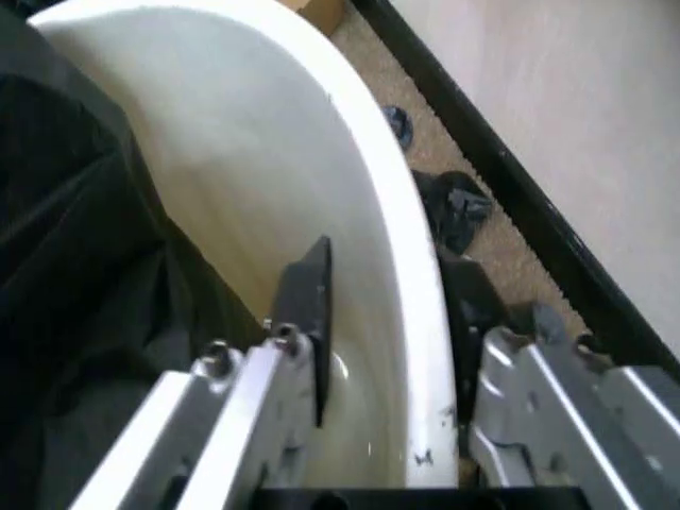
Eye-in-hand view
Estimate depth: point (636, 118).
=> The distance between the lens and point (636, 118) is 21.2 centimetres.
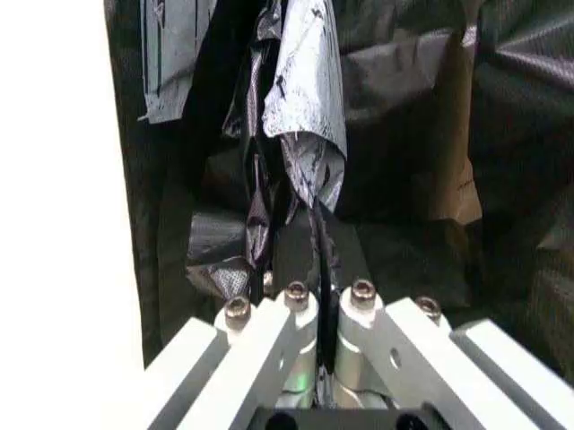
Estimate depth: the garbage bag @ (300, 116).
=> The distance between the lens and the garbage bag @ (300, 116) is 11.7 centimetres.
